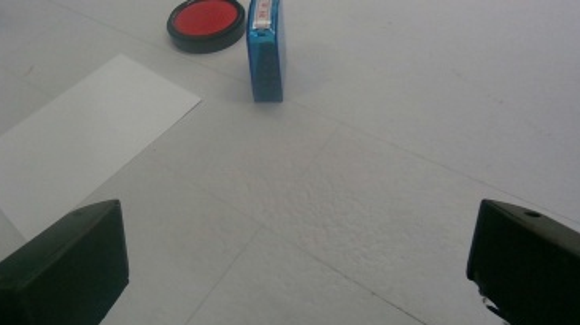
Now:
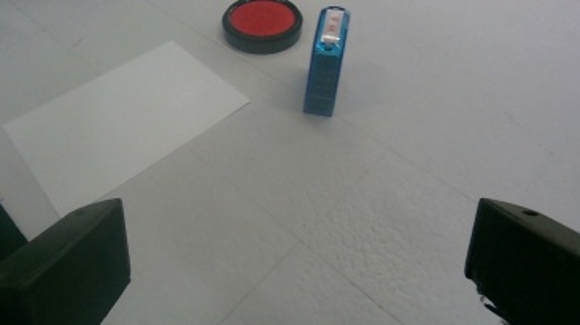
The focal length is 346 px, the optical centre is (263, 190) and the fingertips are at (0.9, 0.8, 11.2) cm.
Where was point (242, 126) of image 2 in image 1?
[196, 124]
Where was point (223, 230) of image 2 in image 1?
[185, 228]
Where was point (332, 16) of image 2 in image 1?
[262, 2]
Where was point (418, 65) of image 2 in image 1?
[362, 38]
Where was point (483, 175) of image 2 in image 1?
[436, 134]
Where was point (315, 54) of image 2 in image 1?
[250, 42]
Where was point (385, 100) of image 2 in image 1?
[333, 77]
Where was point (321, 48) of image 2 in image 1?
[254, 34]
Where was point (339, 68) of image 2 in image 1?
[277, 53]
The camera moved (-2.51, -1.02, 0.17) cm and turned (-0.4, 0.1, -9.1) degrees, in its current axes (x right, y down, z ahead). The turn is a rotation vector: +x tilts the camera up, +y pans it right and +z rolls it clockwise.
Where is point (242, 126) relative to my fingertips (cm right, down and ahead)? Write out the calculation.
In image 1: (196, 124)
Lens distortion: small
Corrected for the turn = (196, 124) rotated by (0.4, -0.1, 9.1) degrees = (207, 112)
Disparity in x = 207 - 242 = -35 px
Pixels from centre = 207 - 263 = -56 px
Depth = (focal length * move right - pixels from centre * move ahead) / disparity = (346 * (-2.51) - (-56) * 0.17) / (-35) = (-868.46 - (-9.52)) / (-35) = -858.94 / (-35) = 24.5 cm
Right of the camera = (x - centre x) * depth / focal length = (242 - 263) * 24.5 / 346 = -1.5 cm
Down from the camera = (y - centre y) * depth / focal length = (126 - 190) * 24.5 / 346 = -4.5 cm
Offset = (right, down, depth) - fingertips = (-1.5, -4.5, 24.5) - (0.9, 0.8, 11.2) = (-2.4, -5.3, 13.3) cm
Is that point where the fingertips would close? no
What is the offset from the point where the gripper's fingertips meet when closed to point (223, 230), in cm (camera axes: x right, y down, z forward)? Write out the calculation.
In image 1: (185, 228)
Lens distortion: small
Corrected for the turn = (185, 228) rotated by (0.4, -0.1, 9.1) degrees = (180, 213)
Disparity in x = 180 - 223 = -43 px
Pixels from centre = 180 - 263 = -83 px
Depth = (focal length * move right - pixels from centre * move ahead) / disparity = (346 * (-2.51) - (-83) * 0.17) / (-43) = (-868.46 - (-14.11)) / (-43) = -854.35 / (-43) = 19.9 cm
Right of the camera = (x - centre x) * depth / focal length = (223 - 263) * 19.9 / 346 = -2.3 cm
Down from the camera = (y - centre y) * depth / focal length = (230 - 190) * 19.9 / 346 = 2.3 cm
Offset = (right, down, depth) - fingertips = (-2.3, 2.3, 19.9) - (0.9, 0.8, 11.2) = (-3.2, 1.5, 8.7) cm
Is that point where the fingertips would close? no
